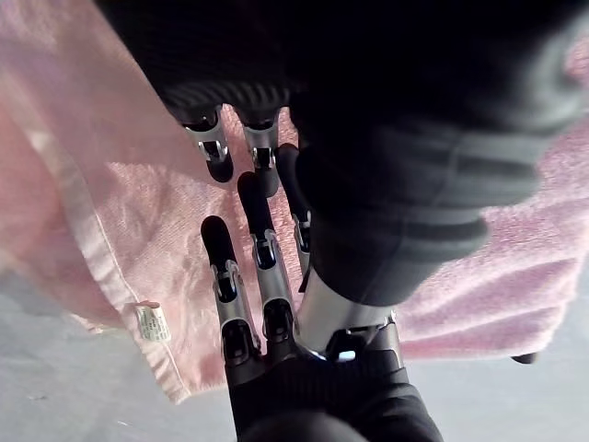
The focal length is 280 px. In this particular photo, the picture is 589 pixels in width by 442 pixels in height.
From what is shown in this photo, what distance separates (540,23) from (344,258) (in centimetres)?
6.0

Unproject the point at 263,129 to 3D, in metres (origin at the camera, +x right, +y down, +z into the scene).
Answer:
(-0.017, -0.045, 0.125)

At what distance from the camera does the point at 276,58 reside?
7.2 centimetres

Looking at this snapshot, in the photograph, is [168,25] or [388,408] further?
[388,408]

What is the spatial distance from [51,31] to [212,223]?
11.4 centimetres

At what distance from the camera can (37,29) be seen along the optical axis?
0.130 meters

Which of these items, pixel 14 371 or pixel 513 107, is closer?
pixel 513 107

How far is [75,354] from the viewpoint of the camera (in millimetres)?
308

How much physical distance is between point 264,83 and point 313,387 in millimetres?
110

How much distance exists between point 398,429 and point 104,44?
201 millimetres

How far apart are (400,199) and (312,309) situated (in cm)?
5.3

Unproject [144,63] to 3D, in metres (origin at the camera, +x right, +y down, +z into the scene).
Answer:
(-0.043, -0.046, 0.078)

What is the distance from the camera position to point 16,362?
31.8cm

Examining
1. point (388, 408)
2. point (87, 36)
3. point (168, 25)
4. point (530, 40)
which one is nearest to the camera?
point (530, 40)

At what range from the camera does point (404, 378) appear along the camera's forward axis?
10.4cm

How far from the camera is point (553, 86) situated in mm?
49

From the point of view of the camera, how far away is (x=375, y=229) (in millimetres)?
71

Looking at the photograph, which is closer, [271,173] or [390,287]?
[390,287]

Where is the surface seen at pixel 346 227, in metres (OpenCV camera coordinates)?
(0.012, -0.001, 0.073)

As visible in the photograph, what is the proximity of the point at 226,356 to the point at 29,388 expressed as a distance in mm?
382

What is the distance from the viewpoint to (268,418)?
0.382 ft

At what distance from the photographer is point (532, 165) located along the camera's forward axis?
0.208ft

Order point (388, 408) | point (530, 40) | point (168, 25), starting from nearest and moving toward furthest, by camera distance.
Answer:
1. point (530, 40)
2. point (168, 25)
3. point (388, 408)
